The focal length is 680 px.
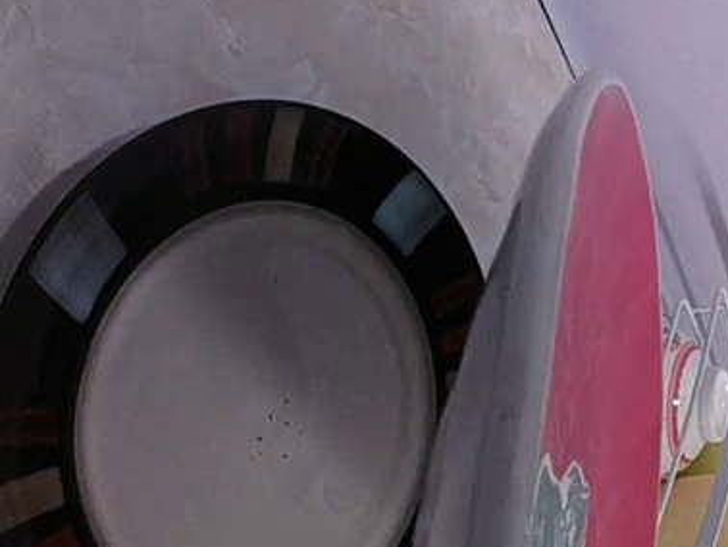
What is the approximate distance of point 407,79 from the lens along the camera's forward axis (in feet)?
0.99

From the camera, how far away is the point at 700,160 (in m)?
0.43

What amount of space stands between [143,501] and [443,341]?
0.14 meters

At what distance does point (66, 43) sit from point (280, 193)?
88 mm

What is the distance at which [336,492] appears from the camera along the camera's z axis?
254mm

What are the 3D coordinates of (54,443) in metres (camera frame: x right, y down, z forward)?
(-0.086, 0.046, 0.171)

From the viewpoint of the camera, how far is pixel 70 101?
19.4 centimetres

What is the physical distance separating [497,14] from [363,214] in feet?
0.56

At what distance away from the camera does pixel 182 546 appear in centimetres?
20.5

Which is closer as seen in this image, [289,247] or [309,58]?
[289,247]

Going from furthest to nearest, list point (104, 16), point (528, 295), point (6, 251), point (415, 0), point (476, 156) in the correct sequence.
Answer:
1. point (476, 156)
2. point (415, 0)
3. point (104, 16)
4. point (6, 251)
5. point (528, 295)

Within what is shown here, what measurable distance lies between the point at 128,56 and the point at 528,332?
18.3 centimetres

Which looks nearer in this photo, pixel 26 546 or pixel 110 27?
pixel 26 546

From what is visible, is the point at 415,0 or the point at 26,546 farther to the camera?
the point at 415,0

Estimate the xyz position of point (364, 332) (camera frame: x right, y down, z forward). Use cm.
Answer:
(0.0, 2.3, 26.7)

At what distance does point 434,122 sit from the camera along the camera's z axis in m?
0.32

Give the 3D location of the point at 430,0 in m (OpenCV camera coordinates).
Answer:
(0.030, -0.133, 0.314)

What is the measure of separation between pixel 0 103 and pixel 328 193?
118 millimetres

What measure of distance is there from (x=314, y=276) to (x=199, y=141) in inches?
2.82

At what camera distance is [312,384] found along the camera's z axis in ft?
0.81

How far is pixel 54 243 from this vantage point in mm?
166

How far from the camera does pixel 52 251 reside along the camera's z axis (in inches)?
6.54

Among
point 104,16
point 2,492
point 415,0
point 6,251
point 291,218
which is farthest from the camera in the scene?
point 415,0
